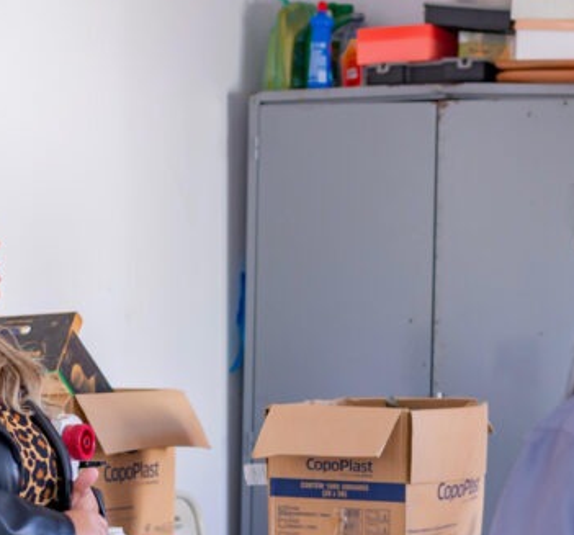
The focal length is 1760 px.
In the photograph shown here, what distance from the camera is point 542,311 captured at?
5067mm

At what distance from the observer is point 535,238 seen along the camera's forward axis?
508 cm

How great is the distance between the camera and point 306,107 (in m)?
5.37

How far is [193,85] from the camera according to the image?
212 inches

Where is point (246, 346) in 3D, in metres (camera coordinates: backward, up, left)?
(-5.42, -0.24, 0.13)

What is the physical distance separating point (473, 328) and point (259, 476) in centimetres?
122

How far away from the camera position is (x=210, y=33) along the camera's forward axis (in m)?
5.48

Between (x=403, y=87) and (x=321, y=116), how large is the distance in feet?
0.91

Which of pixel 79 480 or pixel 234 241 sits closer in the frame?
pixel 79 480

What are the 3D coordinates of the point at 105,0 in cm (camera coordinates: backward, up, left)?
(-497, 75, 51)

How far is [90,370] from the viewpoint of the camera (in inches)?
154

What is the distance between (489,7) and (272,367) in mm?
1258

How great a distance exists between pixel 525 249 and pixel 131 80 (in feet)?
4.04

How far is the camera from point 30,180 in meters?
4.62

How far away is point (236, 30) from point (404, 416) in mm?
2205

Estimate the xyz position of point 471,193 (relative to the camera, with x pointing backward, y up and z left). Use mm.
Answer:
(-5147, 213, -536)

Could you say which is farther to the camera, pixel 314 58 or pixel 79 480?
pixel 314 58

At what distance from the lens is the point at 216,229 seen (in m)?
5.51

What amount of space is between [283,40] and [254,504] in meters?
1.45

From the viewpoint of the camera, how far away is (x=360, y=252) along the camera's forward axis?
5.28 metres

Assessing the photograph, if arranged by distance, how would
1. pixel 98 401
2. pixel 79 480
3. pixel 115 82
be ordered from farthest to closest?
1. pixel 115 82
2. pixel 98 401
3. pixel 79 480

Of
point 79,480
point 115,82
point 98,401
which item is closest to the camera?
point 79,480
